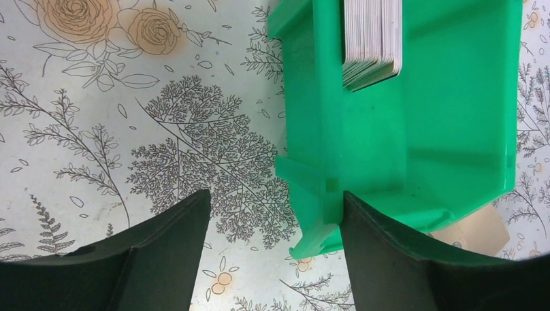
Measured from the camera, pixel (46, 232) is 17 centimeters away.
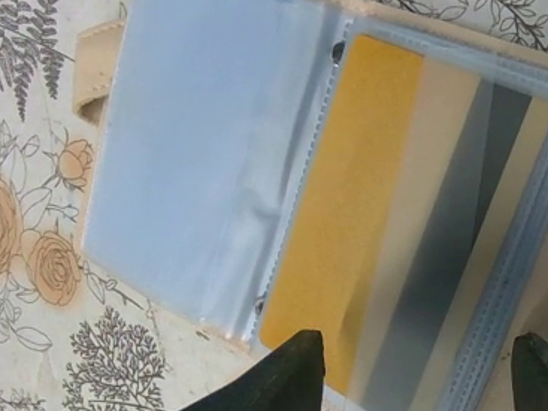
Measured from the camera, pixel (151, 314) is 22 centimeters away.
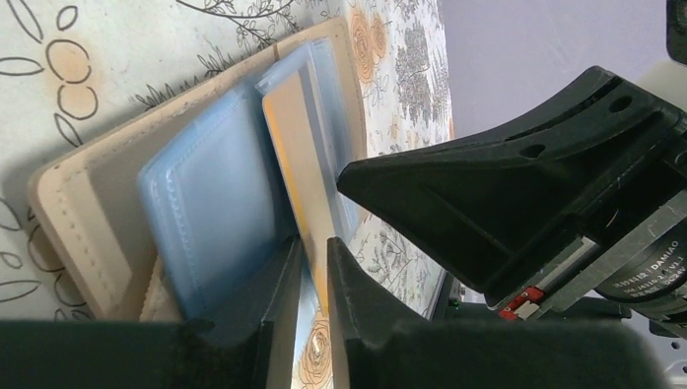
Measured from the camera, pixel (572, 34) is 59 centimeters away.
